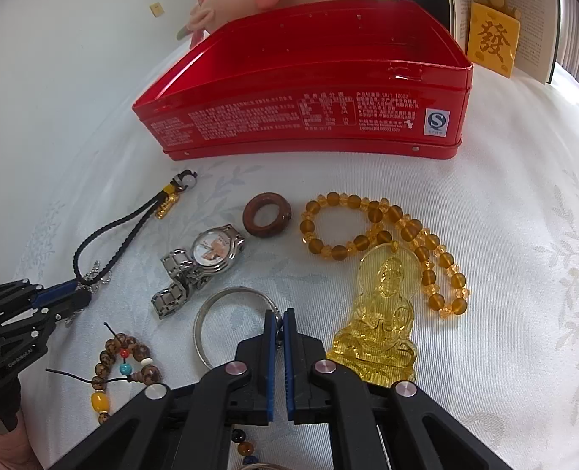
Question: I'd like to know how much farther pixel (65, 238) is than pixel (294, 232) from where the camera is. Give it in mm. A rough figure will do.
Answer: About 87 millimeters.

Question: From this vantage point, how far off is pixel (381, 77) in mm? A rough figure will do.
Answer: About 113 millimeters.

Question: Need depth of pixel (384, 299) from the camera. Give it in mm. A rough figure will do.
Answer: About 115 millimeters.

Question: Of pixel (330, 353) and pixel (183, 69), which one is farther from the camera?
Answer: Pixel (183, 69).

